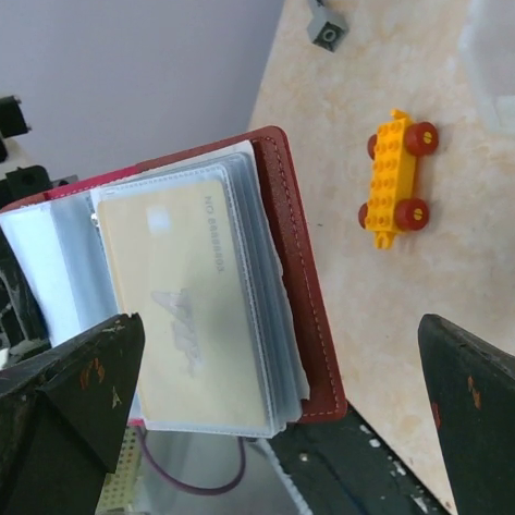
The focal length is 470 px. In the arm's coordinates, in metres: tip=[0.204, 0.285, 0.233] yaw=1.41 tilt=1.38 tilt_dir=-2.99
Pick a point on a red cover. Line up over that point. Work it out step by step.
Red cover: pixel (326, 405)
Where the gripper would land: (294, 324)
Gap right in the image ~ -0.011 m (as if seen from straight overhead; perspective puts the point's pixel right of the landing spot)
Gap up in the image ~ -0.024 m
Image right, in the arm's axes = (cos(yaw), sin(yaw)) = (cos(1.41), sin(1.41)) = (0.160, 0.987)
Image up, in the arm's axes = (-sin(yaw), cos(yaw)) = (-0.987, 0.160)
Move = gap right * image right + gap up * image up = -0.011 * (0.160, 0.987) + (-0.024) * (-0.987, 0.160) = (0.022, -0.015) m
Goal = tip + move = (0.204, 0.285) + (0.022, -0.015) = (0.226, 0.270) m
Length of the move = sqrt(0.022**2 + (-0.015)**2) = 0.027 m
Lined up to begin with (within 0.02 m)? 0.027 >= 0.02, so no
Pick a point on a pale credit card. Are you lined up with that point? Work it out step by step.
Pale credit card: pixel (166, 227)
Where the gripper would land: (294, 324)
Gap right in the image ~ -0.014 m
Gap up in the image ~ 0.030 m
Image right, in the arm's axes = (cos(yaw), sin(yaw)) = (cos(1.41), sin(1.41)) = (0.160, 0.987)
Image up, in the arm's axes = (-sin(yaw), cos(yaw)) = (-0.987, 0.160)
Move = gap right * image right + gap up * image up = -0.014 * (0.160, 0.987) + 0.030 * (-0.987, 0.160) = (-0.032, -0.009) m
Goal = tip + move = (0.204, 0.285) + (-0.032, -0.009) = (0.172, 0.276) m
Length of the move = sqrt((-0.032)**2 + (-0.009)**2) = 0.033 m
Lined up (within 0.02 m)? 0.033 >= 0.02, so no
